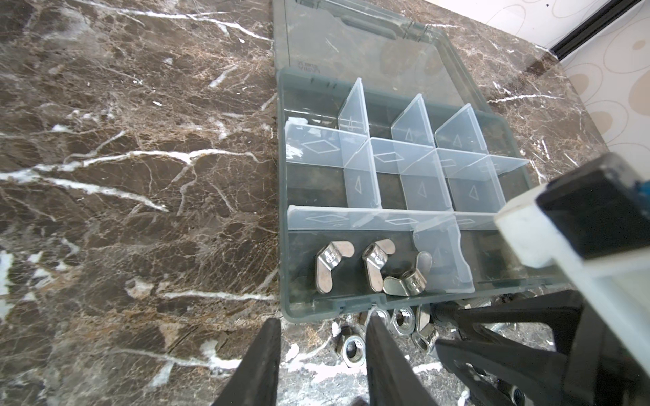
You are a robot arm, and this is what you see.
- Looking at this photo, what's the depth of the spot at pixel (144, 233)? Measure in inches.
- Roughly 6.8 inches from the viewpoint.
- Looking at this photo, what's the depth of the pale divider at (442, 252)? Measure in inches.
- Roughly 8.2 inches from the viewpoint.
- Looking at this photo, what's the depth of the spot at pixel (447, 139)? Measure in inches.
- Roughly 11.5 inches from the viewpoint.
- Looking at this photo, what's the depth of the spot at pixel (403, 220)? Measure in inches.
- Roughly 8.0 inches from the viewpoint.
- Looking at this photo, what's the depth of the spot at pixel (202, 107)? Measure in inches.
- Roughly 8.8 inches from the viewpoint.
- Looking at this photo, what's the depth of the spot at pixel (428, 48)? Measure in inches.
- Roughly 15.4 inches from the viewpoint.
